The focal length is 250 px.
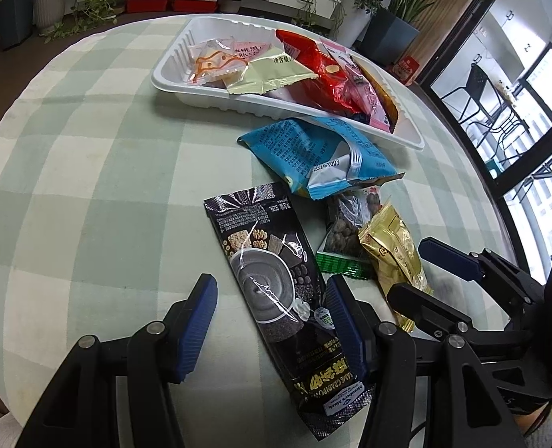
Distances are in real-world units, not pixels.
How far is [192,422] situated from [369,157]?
7.03 inches

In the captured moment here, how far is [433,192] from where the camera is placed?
0.803 feet

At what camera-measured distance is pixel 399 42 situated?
1549mm

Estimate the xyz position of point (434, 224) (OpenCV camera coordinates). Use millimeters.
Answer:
(164, 2, 218)

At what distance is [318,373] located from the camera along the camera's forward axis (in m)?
0.109

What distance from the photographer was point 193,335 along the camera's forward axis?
0.081 m

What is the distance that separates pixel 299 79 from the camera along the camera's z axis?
0.172 metres

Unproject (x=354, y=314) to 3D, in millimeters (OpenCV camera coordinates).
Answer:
(30, 34, 86)

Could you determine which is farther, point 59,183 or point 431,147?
point 431,147

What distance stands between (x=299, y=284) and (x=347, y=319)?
49 mm

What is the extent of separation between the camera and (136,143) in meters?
0.149

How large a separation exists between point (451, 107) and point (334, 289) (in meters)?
3.056

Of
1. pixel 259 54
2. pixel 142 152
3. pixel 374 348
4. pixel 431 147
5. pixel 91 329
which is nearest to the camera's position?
pixel 374 348

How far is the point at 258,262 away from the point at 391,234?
8.6 cm

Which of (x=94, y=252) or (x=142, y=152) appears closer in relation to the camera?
(x=94, y=252)

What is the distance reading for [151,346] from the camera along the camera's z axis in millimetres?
64

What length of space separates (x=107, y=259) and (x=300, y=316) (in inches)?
4.27

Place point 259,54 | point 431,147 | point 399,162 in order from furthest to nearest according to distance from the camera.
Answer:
point 431,147, point 399,162, point 259,54

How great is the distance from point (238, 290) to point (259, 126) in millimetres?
134

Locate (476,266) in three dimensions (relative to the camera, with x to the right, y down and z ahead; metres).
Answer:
(0.151, 0.033, 0.138)

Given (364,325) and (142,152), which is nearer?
(364,325)

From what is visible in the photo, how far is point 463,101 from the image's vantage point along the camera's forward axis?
1913 millimetres

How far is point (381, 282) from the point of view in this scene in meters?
0.157
